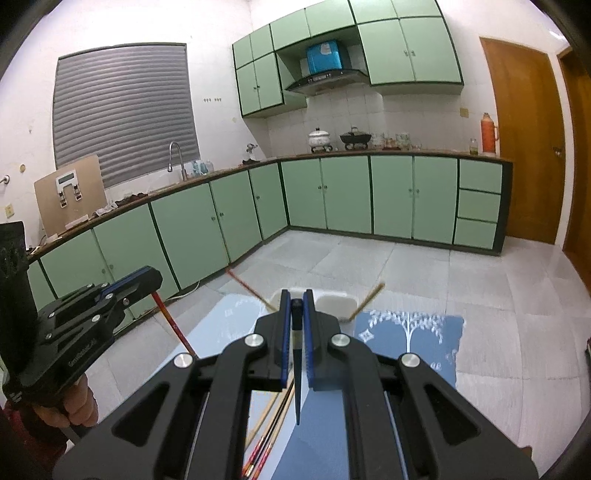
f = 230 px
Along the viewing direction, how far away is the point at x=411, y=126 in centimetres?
180 cm

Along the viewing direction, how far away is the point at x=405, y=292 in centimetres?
127 cm

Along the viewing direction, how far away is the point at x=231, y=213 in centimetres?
181 cm

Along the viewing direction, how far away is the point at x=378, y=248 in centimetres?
184 cm

